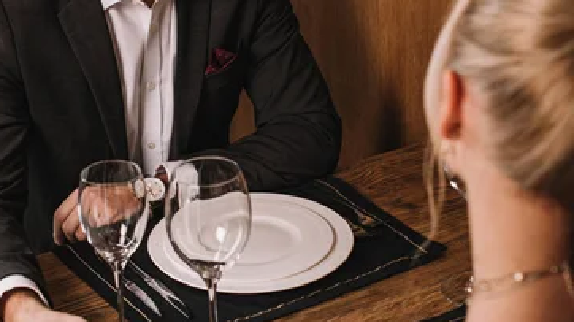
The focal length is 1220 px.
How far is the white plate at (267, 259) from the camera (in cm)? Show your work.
Edges: (160, 271), (345, 220)
Physical size across the line of sight ≈ 25.8 cm
Size in the image = sqrt((345 - 160)^2 + (271 - 220)^2) = 192 px
Distance from the camera = focal length * physical size / size in the image = 1220 * 25.8 / 192 = 163.9 cm
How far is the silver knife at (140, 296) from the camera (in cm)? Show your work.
Edges: (122, 279), (162, 314)
Physical size across the line of sight ≈ 6.8 cm
Size in the image = sqrt((162 - 122)^2 + (314 - 279)^2) = 53 px
Distance from the camera = focal length * physical size / size in the image = 1220 * 6.8 / 53 = 156.5 cm
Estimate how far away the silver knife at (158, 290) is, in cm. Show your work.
Edges: (129, 262), (190, 319)
Physical size across the line of sight ≈ 10.8 cm
Size in the image = sqrt((190 - 129)^2 + (319 - 262)^2) = 83 px
Distance from the camera = focal length * physical size / size in the image = 1220 * 10.8 / 83 = 158.7 cm
